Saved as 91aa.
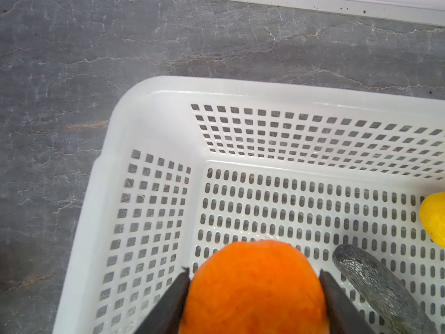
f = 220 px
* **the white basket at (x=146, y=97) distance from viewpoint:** 16.7 cm.
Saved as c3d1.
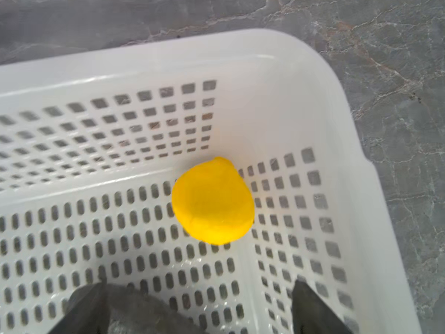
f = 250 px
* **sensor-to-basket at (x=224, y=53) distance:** 10.5 cm.
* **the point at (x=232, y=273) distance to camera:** 19.7 cm.
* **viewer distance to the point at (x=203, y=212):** 14.7 cm.
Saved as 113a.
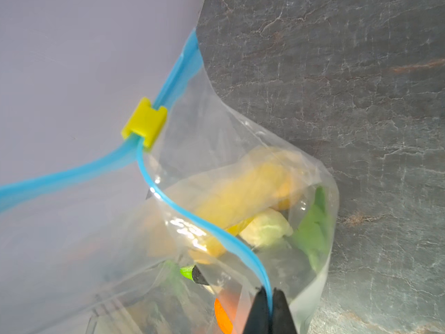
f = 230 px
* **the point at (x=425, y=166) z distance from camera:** 20.2 cm.
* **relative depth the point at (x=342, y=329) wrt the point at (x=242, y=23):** -18.3 cm.
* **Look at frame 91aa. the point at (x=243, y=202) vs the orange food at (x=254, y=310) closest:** The orange food at (x=254, y=310).
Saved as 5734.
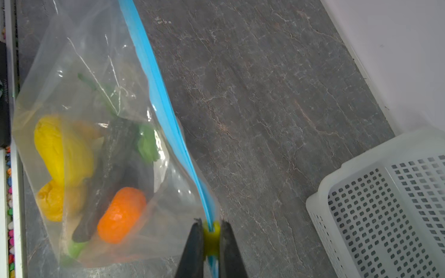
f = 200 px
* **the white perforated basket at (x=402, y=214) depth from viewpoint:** 41.4 cm.
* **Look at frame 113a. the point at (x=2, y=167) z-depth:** 45.6 cm.
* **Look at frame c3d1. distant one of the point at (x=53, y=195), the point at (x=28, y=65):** The point at (x=53, y=195).
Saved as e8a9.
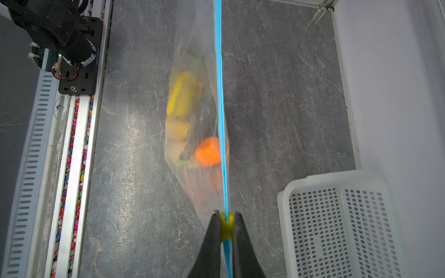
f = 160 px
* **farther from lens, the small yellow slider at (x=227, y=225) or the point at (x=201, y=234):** The point at (x=201, y=234).
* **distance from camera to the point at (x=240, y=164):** 41.1 cm.
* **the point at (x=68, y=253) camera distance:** 32.2 cm.
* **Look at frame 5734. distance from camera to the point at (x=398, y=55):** 44.4 cm.
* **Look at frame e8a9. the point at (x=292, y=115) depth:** 46.3 cm.
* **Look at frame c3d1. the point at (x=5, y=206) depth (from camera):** 17.4 cm.
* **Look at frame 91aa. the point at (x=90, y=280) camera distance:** 15.7 cm.
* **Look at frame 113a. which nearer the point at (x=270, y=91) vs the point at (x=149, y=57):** The point at (x=270, y=91).
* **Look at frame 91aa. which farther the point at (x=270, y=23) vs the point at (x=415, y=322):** The point at (x=270, y=23).
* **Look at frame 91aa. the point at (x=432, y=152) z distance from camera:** 15.4 cm.
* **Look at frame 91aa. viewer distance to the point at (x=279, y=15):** 26.9 cm.
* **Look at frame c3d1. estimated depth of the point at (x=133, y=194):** 19.2 cm.
